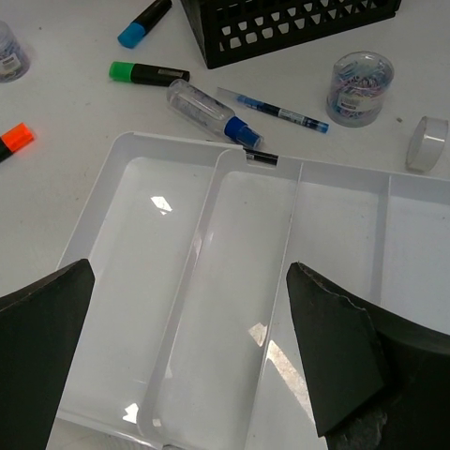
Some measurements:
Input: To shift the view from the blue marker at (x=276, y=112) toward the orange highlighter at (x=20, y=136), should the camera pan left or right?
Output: left
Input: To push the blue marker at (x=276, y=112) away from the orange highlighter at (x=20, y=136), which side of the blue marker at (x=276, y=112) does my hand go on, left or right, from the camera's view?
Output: left
